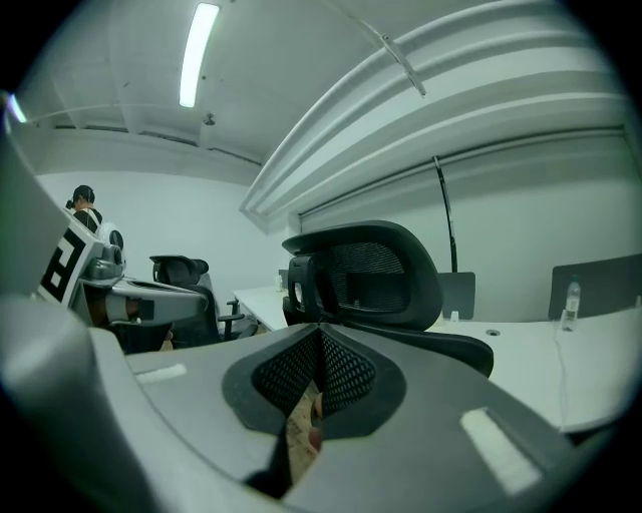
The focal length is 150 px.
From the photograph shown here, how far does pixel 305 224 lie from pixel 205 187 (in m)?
1.713

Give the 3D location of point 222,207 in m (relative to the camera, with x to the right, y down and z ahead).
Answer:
(-1.556, -0.693, 2.065)

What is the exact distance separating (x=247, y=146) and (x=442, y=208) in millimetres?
3015

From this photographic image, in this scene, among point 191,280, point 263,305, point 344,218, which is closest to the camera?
point 191,280

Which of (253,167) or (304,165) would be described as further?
(253,167)

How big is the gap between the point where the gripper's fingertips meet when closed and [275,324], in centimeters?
81.1

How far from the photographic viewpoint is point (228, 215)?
2123 mm

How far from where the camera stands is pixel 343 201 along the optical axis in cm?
149.7

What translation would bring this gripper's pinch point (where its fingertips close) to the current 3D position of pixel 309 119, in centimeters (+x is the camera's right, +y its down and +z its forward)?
(-7.6, -91.2, 68.9)

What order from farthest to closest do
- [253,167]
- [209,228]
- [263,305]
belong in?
[253,167] > [209,228] > [263,305]

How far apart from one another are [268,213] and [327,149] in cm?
154.6

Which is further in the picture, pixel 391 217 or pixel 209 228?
pixel 209 228

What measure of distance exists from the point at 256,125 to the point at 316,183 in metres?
1.529

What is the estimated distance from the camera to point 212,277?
1878 millimetres

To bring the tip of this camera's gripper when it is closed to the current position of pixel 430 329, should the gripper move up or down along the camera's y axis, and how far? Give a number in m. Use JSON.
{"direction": "down", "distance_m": 0.295}

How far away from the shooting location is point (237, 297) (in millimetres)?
1465

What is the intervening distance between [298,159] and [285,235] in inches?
40.93

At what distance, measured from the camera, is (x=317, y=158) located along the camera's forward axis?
4.408 feet

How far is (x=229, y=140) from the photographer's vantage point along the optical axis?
2009mm

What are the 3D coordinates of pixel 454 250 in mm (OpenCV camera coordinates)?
(847, -9, 789)

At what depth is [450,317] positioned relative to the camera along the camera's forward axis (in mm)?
578

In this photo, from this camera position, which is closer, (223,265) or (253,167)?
(223,265)

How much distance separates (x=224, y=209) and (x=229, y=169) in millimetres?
768

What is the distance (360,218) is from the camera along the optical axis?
134.6 cm

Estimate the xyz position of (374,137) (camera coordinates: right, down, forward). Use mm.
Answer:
(380, -833, 916)

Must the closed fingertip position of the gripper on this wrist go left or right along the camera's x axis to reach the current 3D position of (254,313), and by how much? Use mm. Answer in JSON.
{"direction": "left", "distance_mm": 481}

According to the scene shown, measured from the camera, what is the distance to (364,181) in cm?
123.8
